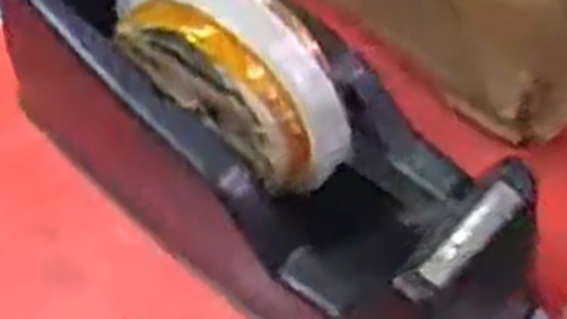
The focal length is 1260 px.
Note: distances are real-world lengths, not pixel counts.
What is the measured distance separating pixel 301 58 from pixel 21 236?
0.495 ft

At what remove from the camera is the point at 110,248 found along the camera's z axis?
466 mm

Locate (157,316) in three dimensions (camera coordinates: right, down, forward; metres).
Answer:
(-0.045, 0.057, 0.453)

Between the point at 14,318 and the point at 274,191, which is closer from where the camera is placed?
the point at 274,191

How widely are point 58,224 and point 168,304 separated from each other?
55 mm

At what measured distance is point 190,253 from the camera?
17.90 inches

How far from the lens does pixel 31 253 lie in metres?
0.471

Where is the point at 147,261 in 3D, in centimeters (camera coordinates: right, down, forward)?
(-5.0, 3.8, 46.2)

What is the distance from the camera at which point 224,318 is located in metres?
0.453

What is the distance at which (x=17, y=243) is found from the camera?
47.3 cm

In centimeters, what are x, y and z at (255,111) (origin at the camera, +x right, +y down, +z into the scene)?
(-0.9, -1.4, 38.1)

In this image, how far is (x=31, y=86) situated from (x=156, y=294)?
3.76 inches

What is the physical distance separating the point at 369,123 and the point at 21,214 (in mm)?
146

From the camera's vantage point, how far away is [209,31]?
14.98 inches

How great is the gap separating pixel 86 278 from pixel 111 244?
16 millimetres

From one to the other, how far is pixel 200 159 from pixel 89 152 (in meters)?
0.089

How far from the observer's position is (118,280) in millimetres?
460

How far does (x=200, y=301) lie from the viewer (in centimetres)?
45.5

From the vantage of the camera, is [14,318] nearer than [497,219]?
No

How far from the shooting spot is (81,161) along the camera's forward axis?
0.479 m
